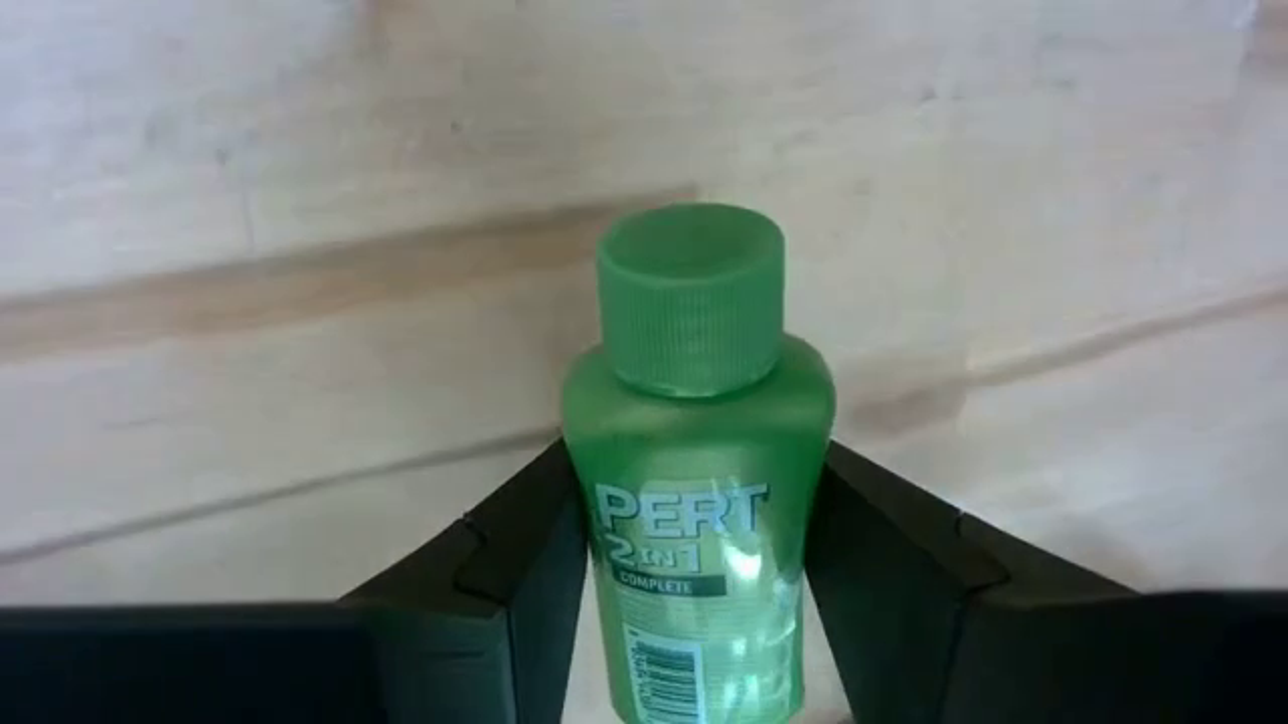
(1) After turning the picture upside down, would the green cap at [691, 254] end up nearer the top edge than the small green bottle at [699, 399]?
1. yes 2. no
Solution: 2. no
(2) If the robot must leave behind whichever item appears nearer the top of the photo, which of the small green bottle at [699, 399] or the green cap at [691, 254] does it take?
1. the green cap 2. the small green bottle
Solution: 2. the small green bottle
